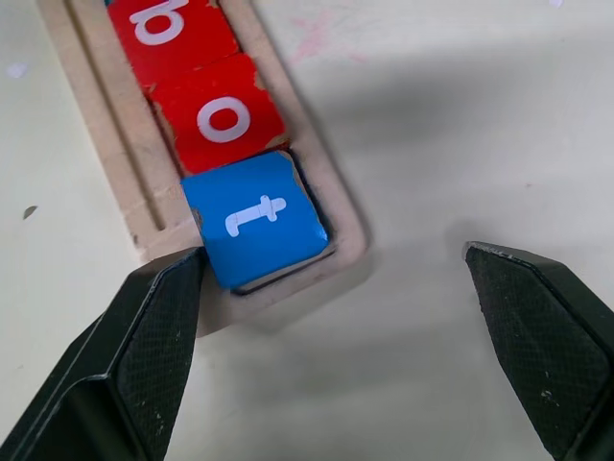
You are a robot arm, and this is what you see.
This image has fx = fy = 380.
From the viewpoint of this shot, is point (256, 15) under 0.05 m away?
No.
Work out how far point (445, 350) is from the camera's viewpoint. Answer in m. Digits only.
0.108
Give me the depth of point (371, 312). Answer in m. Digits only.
0.110
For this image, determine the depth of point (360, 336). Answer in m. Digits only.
0.108
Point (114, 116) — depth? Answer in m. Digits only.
0.113
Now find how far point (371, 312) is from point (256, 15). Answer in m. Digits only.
0.104
